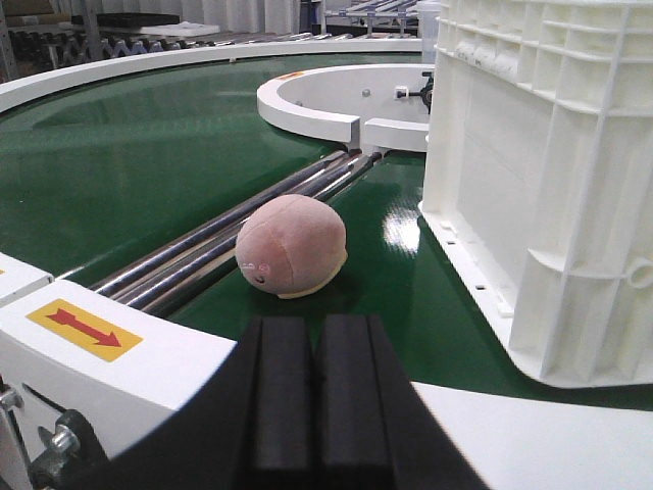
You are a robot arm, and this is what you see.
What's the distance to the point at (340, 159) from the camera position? 29.4 inches
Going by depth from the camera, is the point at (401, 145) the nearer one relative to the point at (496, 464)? No
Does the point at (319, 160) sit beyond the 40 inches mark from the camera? No
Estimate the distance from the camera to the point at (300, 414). 3.2 inches
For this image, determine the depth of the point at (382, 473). 2.8 inches
